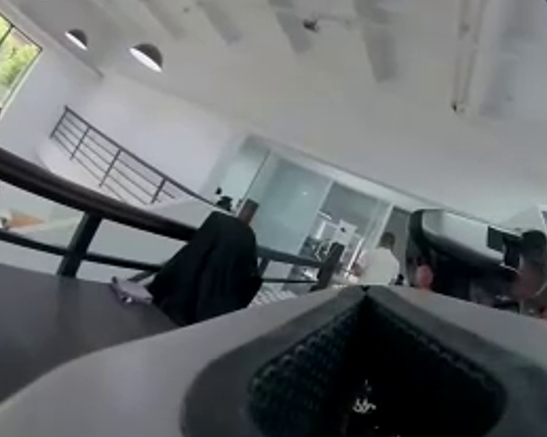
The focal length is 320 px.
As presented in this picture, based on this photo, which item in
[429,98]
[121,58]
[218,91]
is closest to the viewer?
[429,98]

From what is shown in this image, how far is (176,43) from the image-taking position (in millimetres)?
4961

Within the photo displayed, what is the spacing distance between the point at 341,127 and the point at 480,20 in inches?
83.28

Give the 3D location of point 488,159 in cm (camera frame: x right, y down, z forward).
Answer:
(207.7, -49.2, 262.7)

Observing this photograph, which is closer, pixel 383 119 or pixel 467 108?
pixel 467 108

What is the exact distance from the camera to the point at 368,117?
3341mm

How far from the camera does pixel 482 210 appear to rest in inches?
102.66

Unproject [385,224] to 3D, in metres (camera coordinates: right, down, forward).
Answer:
(1.465, 0.126, 4.162)

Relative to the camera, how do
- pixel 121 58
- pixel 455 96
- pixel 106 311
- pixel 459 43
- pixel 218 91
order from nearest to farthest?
pixel 106 311 < pixel 459 43 < pixel 455 96 < pixel 218 91 < pixel 121 58

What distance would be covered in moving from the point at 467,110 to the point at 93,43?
6.234m

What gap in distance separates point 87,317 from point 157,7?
4732mm

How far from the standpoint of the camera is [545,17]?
3.971ft

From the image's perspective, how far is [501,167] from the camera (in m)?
2.550

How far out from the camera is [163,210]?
2.583 m

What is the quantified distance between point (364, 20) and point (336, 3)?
1.369 ft

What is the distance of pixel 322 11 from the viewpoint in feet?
8.974

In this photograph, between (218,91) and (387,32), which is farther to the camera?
(218,91)

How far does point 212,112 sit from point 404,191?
9.127 ft

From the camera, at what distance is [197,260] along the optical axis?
3.405 feet

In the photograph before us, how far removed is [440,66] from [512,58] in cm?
84.3

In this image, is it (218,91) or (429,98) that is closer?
(429,98)

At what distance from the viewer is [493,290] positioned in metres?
0.223

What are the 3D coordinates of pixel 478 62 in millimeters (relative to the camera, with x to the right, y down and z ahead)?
(1505, -1125, 1852)
